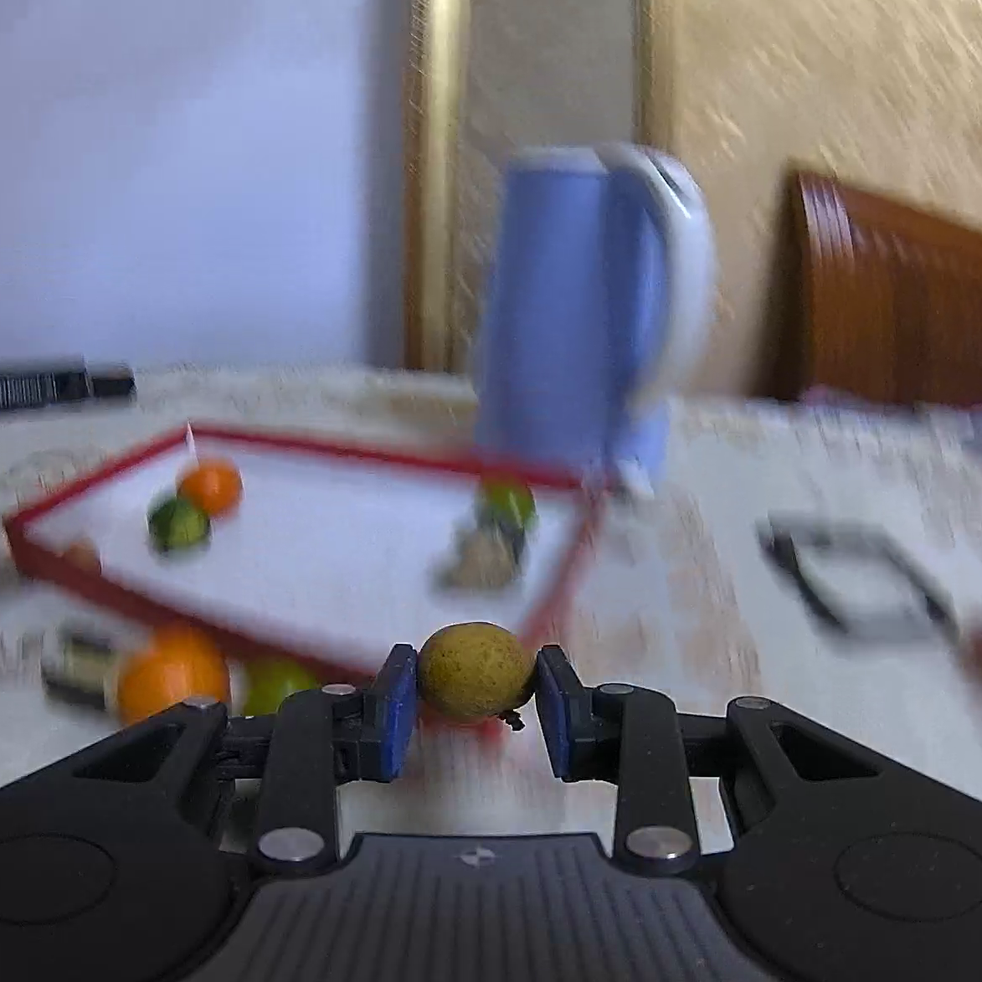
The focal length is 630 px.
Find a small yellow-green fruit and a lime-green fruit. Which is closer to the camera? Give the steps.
Small yellow-green fruit: pixel (475, 679), depth ≈ 12.8 cm
Lime-green fruit: pixel (506, 501), depth ≈ 33.6 cm
Comparison: 12.8 < 33.6
Closer: small yellow-green fruit
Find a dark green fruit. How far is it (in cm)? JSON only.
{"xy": [178, 524], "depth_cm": 32.2}
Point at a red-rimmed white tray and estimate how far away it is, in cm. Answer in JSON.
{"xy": [316, 539], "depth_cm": 35.2}
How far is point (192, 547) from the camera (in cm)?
33.2
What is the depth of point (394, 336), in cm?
104.5
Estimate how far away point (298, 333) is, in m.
1.038
